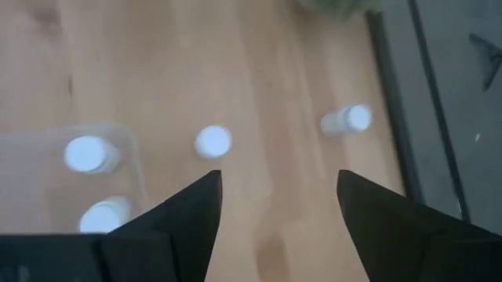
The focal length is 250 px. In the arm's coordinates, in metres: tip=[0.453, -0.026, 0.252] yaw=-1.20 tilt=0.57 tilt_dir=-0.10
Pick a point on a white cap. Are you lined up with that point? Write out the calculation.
White cap: pixel (213, 141)
Spot straight below the gripper: (207, 178)
Offset right in the image ≈ -0.001 m
Offset up in the image ≈ 0.044 m
Image right, in the arm's axes = (cos(yaw), sin(yaw)) = (cos(-1.20), sin(-1.20)) = (0.362, -0.932)
Image up, in the arm's axes = (-sin(yaw), cos(yaw)) = (0.932, 0.362)
Move = offset right × image right + offset up × image up = -0.001 × (0.362, -0.932) + 0.044 × (0.932, 0.362) = (0.041, 0.017) m
New position = tip + move = (0.453, -0.026) + (0.041, 0.017) = (0.494, -0.009) m
Distance to move = √(0.041² + 0.017²) = 0.044 m
Lined up (within 0.02 m)? 0.044 ≥ 0.02, so no
